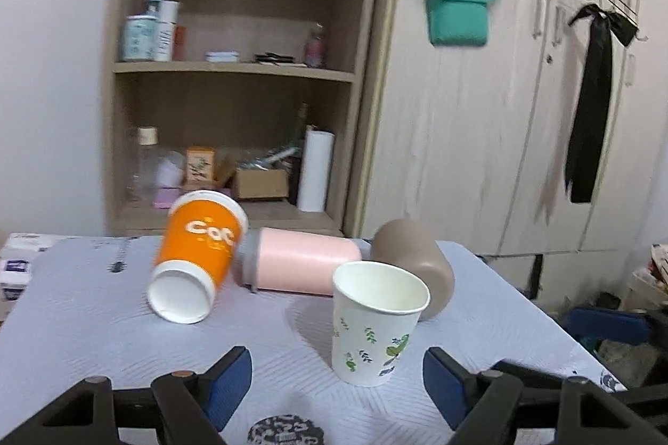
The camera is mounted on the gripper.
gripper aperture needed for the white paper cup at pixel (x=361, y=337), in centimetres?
I'd estimate 5.9 centimetres.
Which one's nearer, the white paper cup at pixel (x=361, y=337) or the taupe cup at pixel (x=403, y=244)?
The white paper cup is in front.
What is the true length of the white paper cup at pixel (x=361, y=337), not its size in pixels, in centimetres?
9.5 centimetres end to end.
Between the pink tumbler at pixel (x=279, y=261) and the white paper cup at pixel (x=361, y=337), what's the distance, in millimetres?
Straight line: 138 millimetres.
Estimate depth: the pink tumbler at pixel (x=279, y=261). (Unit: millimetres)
About 379 millimetres.
